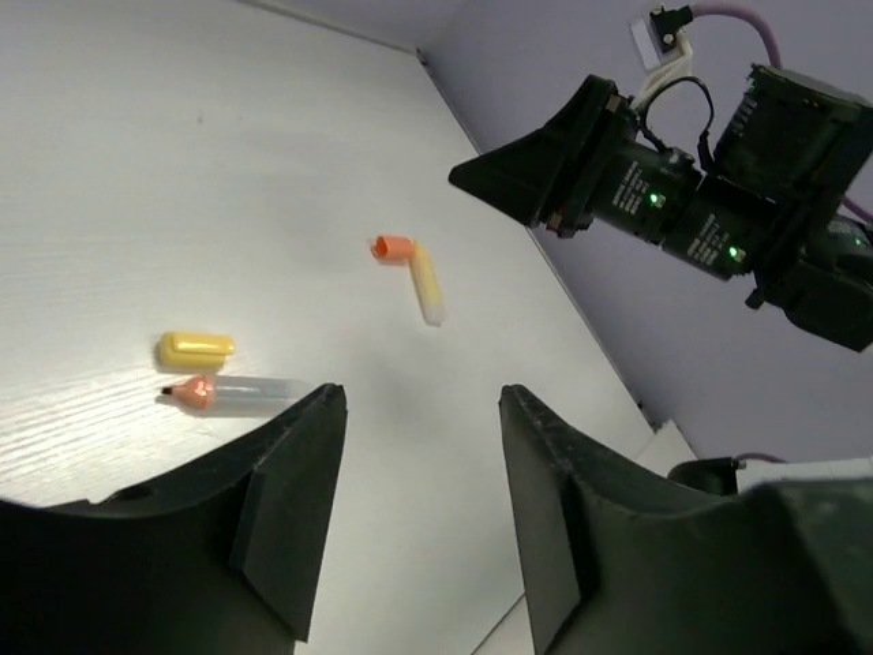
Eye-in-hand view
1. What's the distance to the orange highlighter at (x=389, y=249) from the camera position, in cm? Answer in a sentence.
From where the picture was taken, the orange highlighter at (x=389, y=249) is about 53.6 cm away.
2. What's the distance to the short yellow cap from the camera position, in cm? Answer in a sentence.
From where the picture was taken, the short yellow cap is about 34.5 cm away.
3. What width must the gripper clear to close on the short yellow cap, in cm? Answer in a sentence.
The real width of the short yellow cap is roughly 2.3 cm.
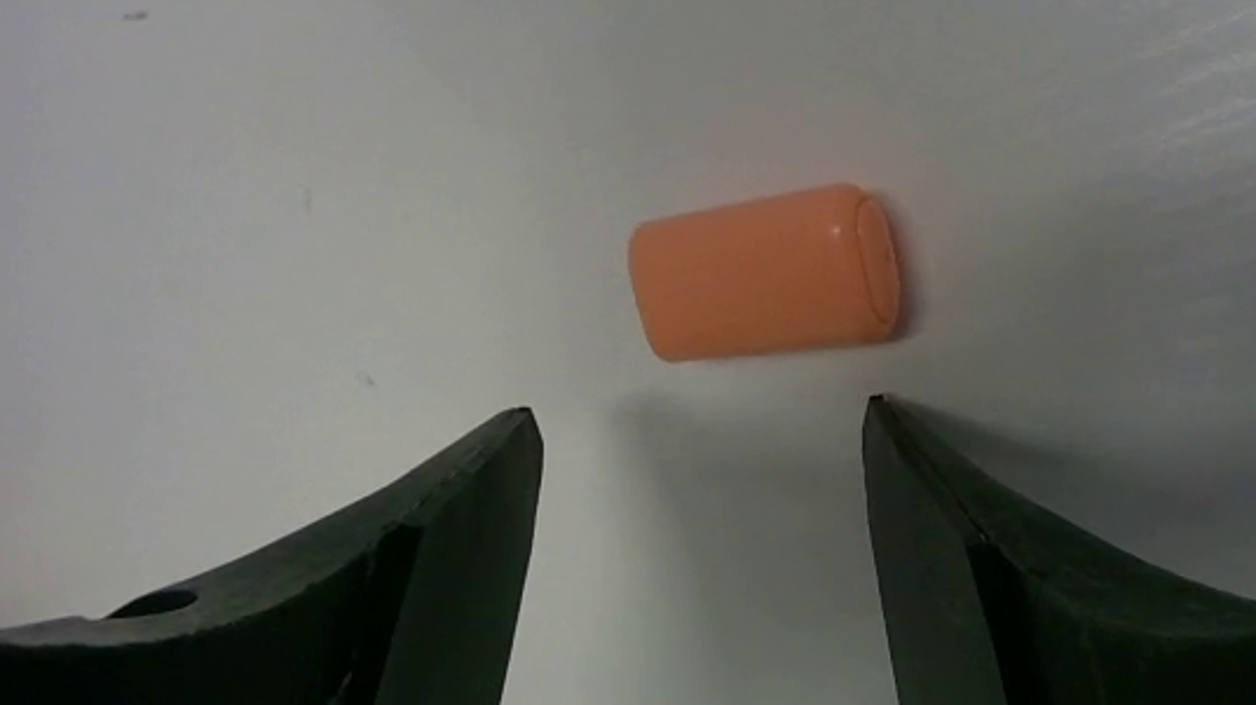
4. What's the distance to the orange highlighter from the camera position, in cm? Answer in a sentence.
From where the picture was taken, the orange highlighter is about 13.3 cm away.
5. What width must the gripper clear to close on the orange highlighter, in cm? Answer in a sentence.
The real width of the orange highlighter is roughly 2.3 cm.
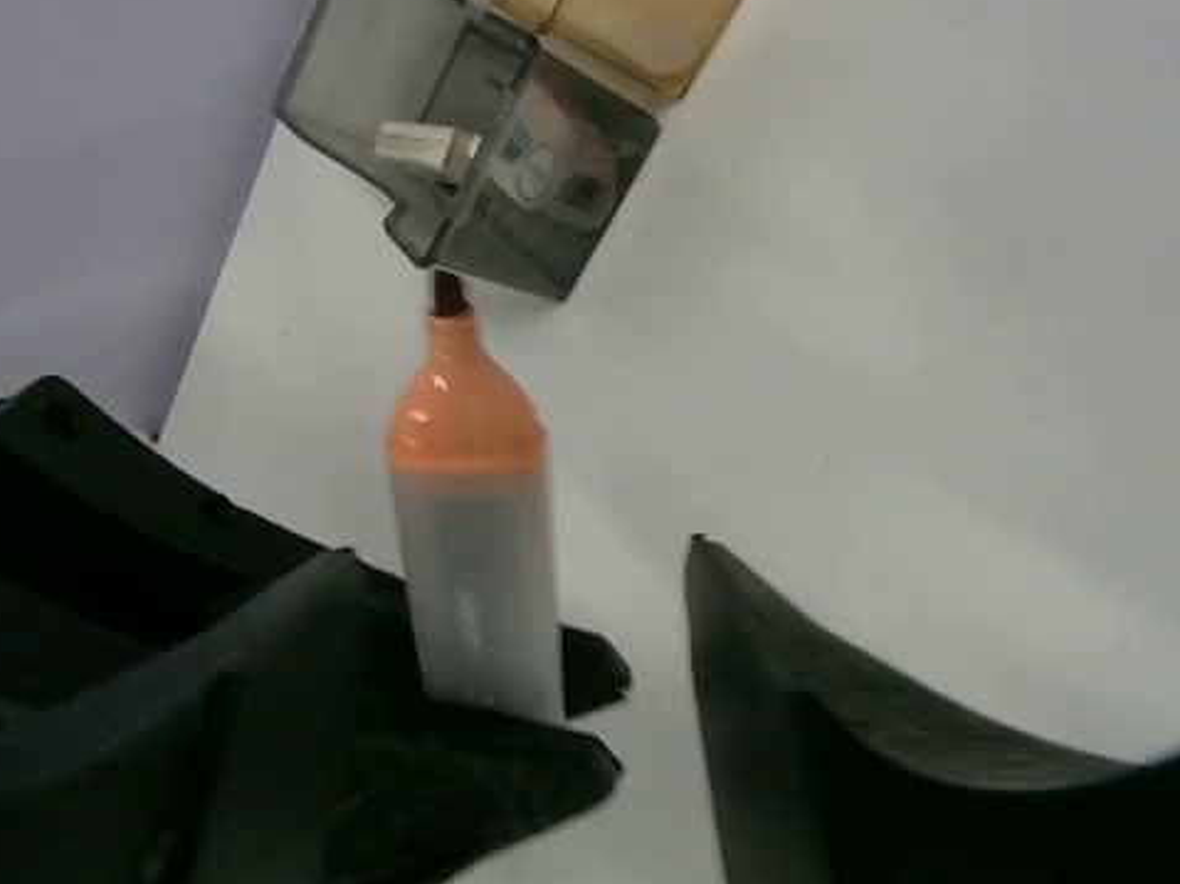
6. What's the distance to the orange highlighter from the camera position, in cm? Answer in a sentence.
From where the picture was taken, the orange highlighter is about 13.4 cm away.
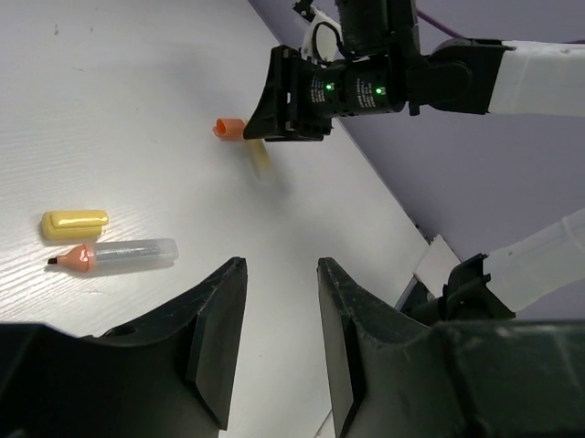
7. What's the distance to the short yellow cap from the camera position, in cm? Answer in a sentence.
From where the picture was taken, the short yellow cap is about 28.2 cm away.
